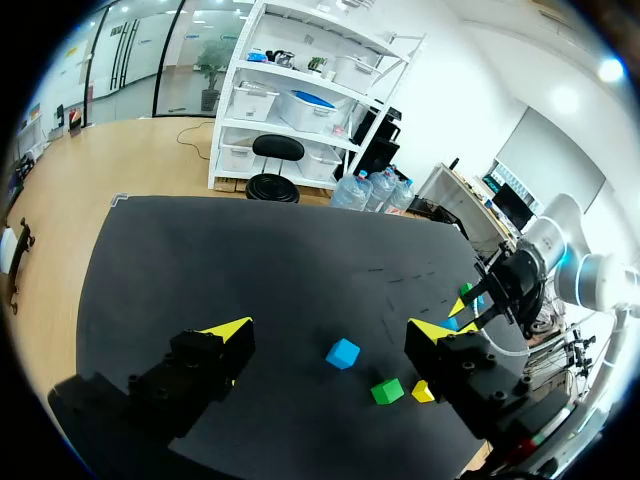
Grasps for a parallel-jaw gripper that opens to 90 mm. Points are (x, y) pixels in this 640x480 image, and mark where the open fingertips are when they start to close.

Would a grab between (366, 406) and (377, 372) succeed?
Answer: No

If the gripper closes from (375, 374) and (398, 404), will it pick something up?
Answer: Yes

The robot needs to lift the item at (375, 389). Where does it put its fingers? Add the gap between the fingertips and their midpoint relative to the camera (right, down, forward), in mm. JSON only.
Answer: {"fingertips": [[360, 395], [403, 386]], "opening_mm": 82, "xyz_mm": [79, 215, 247]}

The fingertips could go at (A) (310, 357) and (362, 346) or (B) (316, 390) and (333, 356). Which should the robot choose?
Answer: A

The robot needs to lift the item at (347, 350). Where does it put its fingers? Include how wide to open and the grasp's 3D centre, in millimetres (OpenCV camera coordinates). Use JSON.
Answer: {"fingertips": [[323, 345], [354, 365]], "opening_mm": 54, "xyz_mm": [13, 155, 264]}

